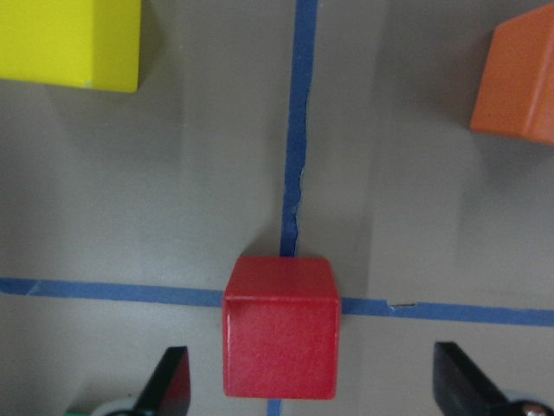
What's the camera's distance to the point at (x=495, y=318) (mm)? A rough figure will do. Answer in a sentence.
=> The point at (x=495, y=318) has a depth from the camera of 217 millimetres.
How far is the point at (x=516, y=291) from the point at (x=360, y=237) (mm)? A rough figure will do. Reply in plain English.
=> Straight-line distance, the point at (x=516, y=291) to the point at (x=360, y=237): 89 millimetres.
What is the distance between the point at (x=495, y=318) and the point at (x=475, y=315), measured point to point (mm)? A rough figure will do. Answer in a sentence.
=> The point at (x=495, y=318) and the point at (x=475, y=315) are 11 millimetres apart.
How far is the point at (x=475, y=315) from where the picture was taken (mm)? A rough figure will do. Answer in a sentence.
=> From the lens, the point at (x=475, y=315) is about 216 millimetres away.
